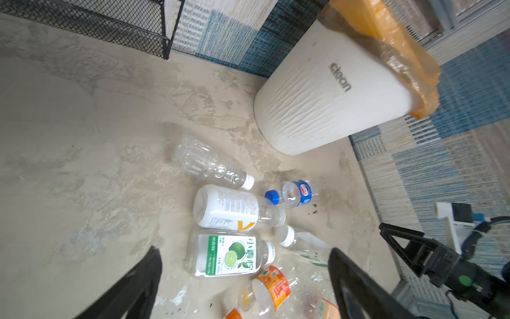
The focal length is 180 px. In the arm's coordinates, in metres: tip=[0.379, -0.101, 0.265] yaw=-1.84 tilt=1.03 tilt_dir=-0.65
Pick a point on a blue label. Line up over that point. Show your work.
Blue label: pixel (305, 191)
Spot straight below the gripper: (164, 251)
Error right in the picture ≈ 0.275 m
Error up in the picture ≈ 0.115 m
Picture right, in the arm's axes = (cos(yaw), sin(yaw)) = (cos(-1.84), sin(-1.84)) = (-0.266, -0.964)
Picture up, in the arm's axes = (-sin(yaw), cos(yaw)) = (0.964, -0.266)
Move = error right * picture right + error up * picture up = 0.275 * (-0.266, -0.964) + 0.115 * (0.964, -0.266) = (0.038, -0.296) m
New position = tip + move = (0.379, -0.101) + (0.038, -0.296) = (0.417, -0.397) m
Distance to move = sqrt(0.038^2 + (-0.296)^2) = 0.298 m
Lined up already (within 0.02 m)? 0.298 >= 0.02, so no
